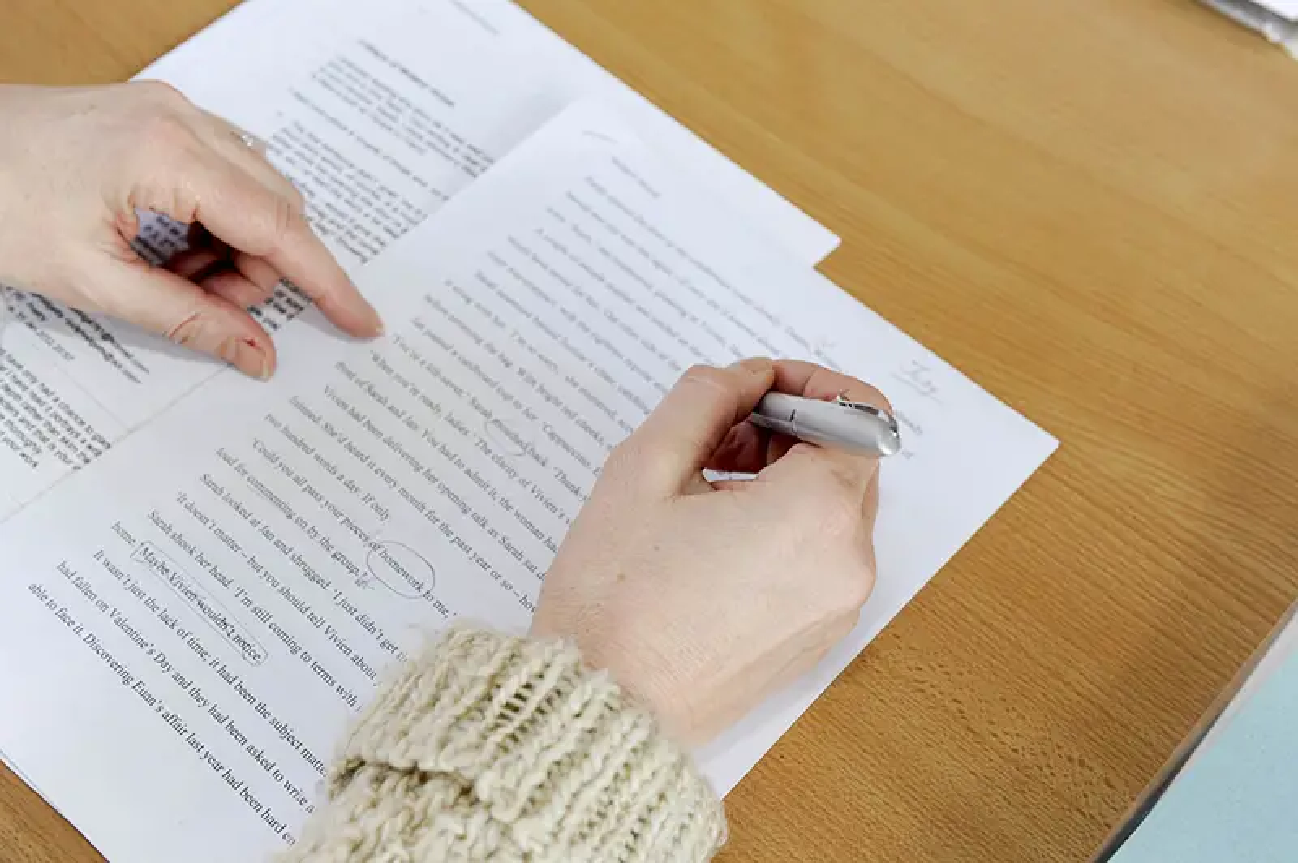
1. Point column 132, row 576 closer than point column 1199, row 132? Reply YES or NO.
YES
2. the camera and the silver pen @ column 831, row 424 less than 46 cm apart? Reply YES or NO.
NO
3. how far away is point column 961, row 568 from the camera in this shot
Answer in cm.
approximately 64.2 cm
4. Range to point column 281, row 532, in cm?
approximately 64.5 cm
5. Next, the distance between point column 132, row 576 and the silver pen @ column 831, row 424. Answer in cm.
approximately 25.3 cm
